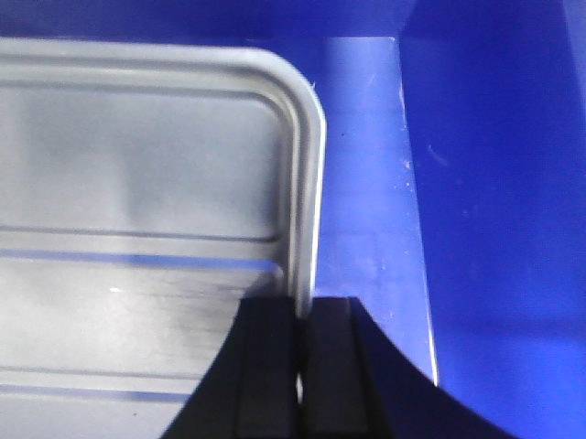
What depth would a depth sensor at the camera report for the surface at (551,349)? -> 13.9 centimetres
Estimate the distance between the camera and the surface at (373,352). -> 8.5 centimetres
In this photo, does the surface at (79,325) lie less than 20 centimetres from the point the shot was taken from? -> Yep
